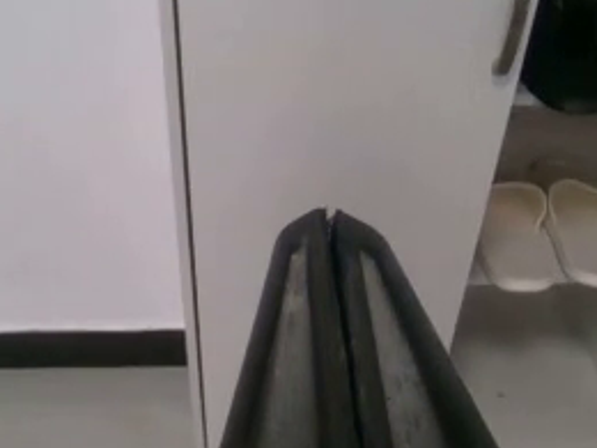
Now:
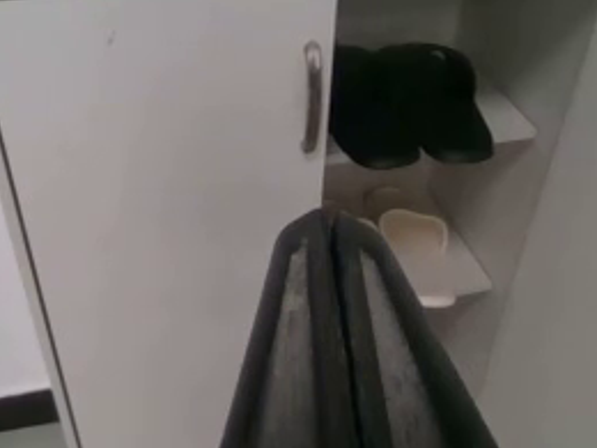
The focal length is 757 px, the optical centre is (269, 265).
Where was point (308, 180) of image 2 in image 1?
[494, 113]
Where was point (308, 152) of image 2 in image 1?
[500, 77]
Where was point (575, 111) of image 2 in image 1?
out of view
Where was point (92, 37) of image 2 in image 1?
out of view
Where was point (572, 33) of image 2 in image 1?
out of view
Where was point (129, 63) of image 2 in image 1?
out of view
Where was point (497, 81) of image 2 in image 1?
out of view
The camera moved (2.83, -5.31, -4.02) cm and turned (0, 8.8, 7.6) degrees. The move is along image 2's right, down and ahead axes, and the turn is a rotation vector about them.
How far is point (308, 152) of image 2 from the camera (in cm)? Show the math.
Same point in image 1: (500, 77)
Lens distortion: small
With the camera's turn undone = (500, 77) rotated by (0, -8.8, -7.6) degrees = (352, 62)
Shift in y = 62 - 152 = -90 px
Pixels from centre = 62 - 265 = -203 px
Depth = (focal length · move down - pixels from centre · move ahead) / shift = (757 · (-5.31) - (-203) · (-4.02)) / (-90) = (-4019.67 - 816.06) / (-90) = -4835.73 / (-90) = 53.7 cm
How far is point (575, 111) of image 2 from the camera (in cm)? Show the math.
Same point in image 1: out of view, so can't triangulate
Estimated depth ≈ 61.0 cm
